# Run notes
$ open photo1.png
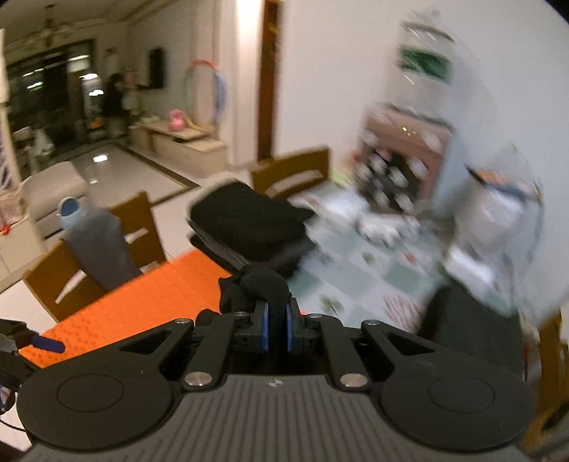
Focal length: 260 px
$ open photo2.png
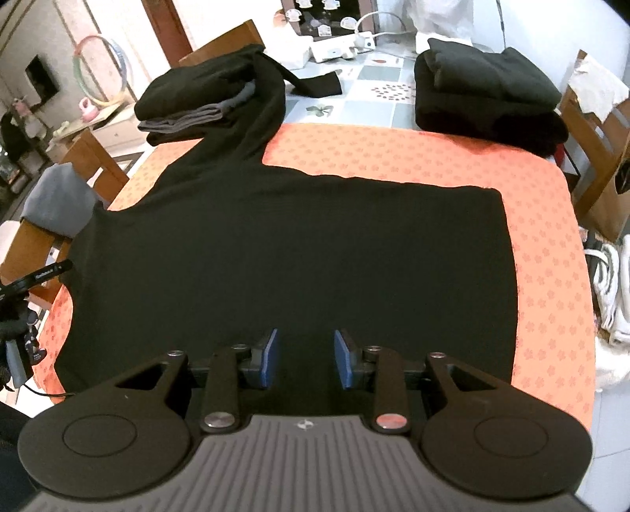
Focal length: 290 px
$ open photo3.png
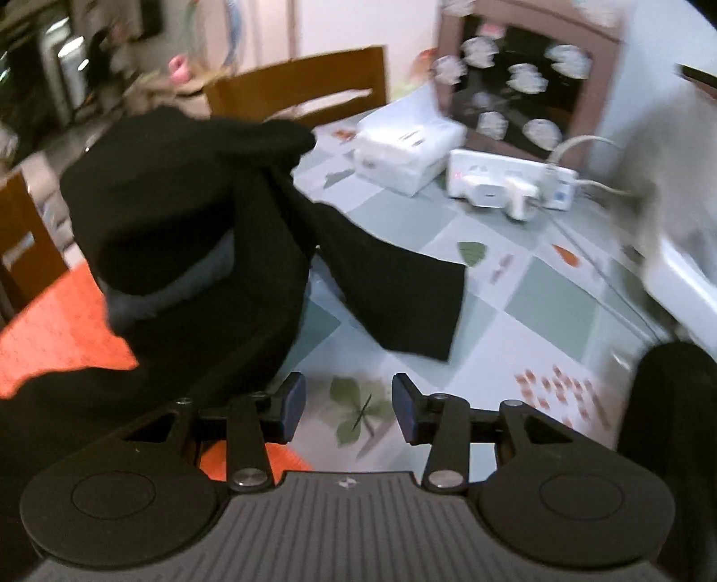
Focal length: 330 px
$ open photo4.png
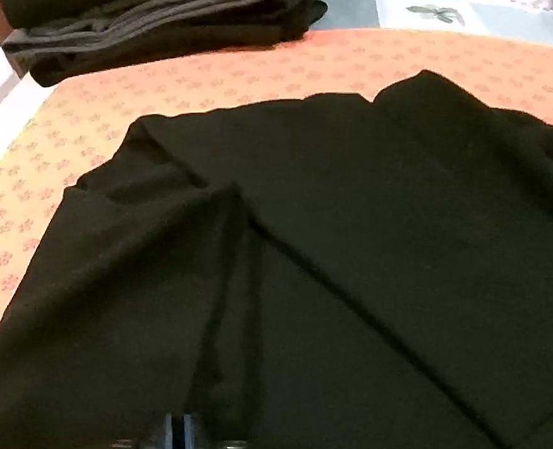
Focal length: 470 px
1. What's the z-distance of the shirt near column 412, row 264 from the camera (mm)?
194 mm
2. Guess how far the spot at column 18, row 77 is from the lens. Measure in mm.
2654 mm
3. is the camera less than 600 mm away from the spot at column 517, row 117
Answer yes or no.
yes
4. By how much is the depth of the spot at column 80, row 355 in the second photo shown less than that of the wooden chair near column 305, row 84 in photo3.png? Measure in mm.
219 mm
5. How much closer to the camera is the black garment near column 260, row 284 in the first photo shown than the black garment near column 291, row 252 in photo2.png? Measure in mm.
204 mm
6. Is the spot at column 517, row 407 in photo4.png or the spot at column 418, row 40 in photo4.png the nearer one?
the spot at column 517, row 407 in photo4.png
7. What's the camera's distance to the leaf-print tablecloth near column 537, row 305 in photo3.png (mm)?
291 mm
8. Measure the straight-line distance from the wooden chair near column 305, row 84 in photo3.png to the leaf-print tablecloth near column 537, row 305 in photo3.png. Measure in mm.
542 mm
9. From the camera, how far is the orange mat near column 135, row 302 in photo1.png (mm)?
514 mm
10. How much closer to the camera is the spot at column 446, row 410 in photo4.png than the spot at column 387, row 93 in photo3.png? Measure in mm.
499 mm
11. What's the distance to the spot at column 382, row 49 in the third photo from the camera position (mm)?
569 mm
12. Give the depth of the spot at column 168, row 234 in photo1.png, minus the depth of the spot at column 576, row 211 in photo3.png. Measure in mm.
1634 mm
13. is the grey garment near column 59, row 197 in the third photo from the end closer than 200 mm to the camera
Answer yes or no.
no
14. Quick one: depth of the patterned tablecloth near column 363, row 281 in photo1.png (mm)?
615 mm
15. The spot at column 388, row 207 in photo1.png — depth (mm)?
829 mm
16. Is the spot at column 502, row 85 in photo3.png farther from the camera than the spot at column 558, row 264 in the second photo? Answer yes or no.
yes
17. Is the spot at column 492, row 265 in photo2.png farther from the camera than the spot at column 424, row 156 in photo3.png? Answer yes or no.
no
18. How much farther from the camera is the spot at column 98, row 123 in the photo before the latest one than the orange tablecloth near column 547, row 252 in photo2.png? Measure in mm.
2819 mm
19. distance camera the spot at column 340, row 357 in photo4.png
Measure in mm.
175 mm
